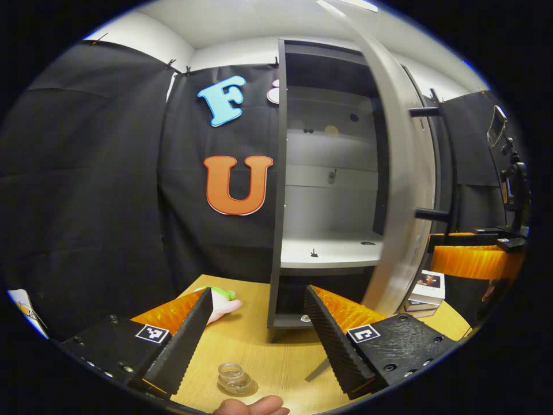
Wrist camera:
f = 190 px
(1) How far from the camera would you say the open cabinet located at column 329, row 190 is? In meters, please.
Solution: 0.515 meters.
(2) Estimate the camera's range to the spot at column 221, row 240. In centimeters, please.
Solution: 77.3 centimeters.
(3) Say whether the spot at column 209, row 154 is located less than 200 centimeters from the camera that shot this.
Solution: Yes.
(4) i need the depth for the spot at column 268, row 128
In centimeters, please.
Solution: 75.1 centimeters.
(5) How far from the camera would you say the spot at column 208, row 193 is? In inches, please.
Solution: 29.9 inches.
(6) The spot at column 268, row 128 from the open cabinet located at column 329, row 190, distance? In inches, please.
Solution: 18.0 inches.
